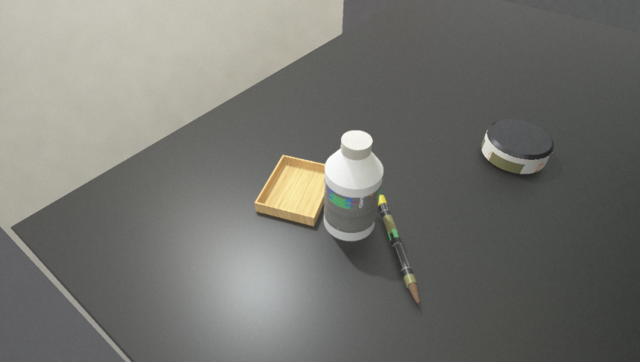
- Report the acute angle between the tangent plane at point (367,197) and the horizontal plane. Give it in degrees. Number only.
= 90
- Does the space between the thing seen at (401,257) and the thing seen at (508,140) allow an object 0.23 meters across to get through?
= no
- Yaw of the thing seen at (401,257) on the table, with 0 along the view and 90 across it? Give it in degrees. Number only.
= 9
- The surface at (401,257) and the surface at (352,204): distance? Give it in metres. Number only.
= 0.08
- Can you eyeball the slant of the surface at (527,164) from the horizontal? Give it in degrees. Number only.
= 90
